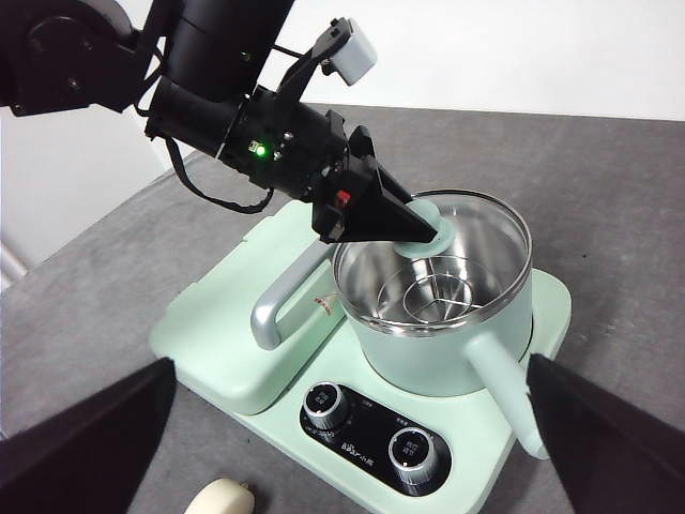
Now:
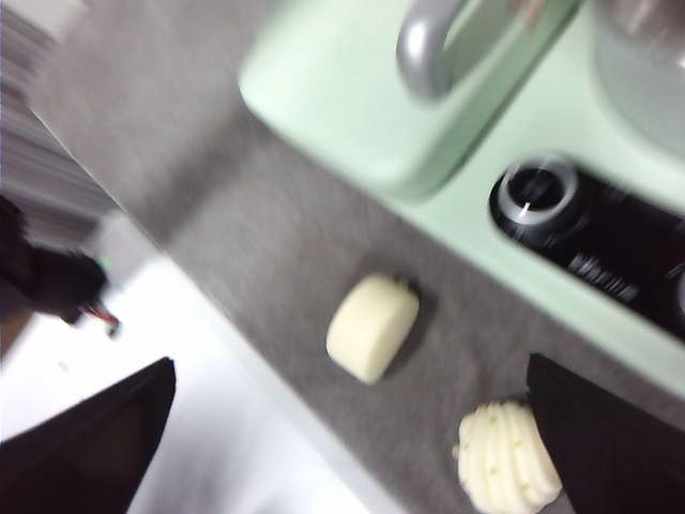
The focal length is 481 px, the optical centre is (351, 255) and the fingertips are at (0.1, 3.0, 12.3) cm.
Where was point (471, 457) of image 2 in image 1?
out of view
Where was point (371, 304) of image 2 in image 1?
[217, 494]
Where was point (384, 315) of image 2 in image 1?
[224, 501]
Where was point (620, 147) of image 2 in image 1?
[371, 378]
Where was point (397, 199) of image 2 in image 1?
[245, 416]
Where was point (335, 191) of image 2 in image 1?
[203, 420]
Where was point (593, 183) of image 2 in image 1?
[355, 398]
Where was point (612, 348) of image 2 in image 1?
[365, 501]
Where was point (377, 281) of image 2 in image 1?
[222, 481]
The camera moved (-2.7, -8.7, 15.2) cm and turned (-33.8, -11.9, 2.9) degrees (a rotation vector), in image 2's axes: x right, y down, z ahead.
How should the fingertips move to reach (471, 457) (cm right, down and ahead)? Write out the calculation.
In image 1: out of view, so can't triangulate
Depth: about 25.7 cm
Right of the camera = (x - centre x) * depth / focal length = (471 - 351) * 25.7 / 481 = 6.4 cm
Down from the camera = (y - centre y) * depth / focal length = (457 - 255) * 25.7 / 481 = 10.8 cm
From the fingertips = (right, down, depth) - fingertips = (6.4, 10.8, 25.7) - (0.1, 3.0, 12.3) = (6.3, 7.8, 13.4) cm
Between the fingers? no
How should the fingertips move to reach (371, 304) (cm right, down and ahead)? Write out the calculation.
In image 1: (217, 494)
Lens distortion: small
Corrected for the turn = (217, 494) rotated by (33.8, 11.9, -2.9) degrees = (334, 193)
Disparity in y = 193 - 304 = -111 px
Pixels from centre = 193 - 255 = -62 px
Depth = (focal length * move down - pixels from centre * move ahead) / disparity = (481 * (-8.7) - (-62) * 15.2) / (-111) = (-4184.7 - (-942.4)) / (-111) = -3242.3 / (-111) = 29.2 cm
Right of the camera = (x - centre x) * depth / focal length = (371 - 351) * 29.2 / 481 = 1.2 cm
Down from the camera = (y - centre y) * depth / focal length = (304 - 255) * 29.2 / 481 = 3.0 cm
From the fingertips = (right, down, depth) - fingertips = (1.2, 3.0, 29.2) - (0.1, 3.0, 12.3) = (1.1, 0.0, 16.9) cm
Between the fingers? no
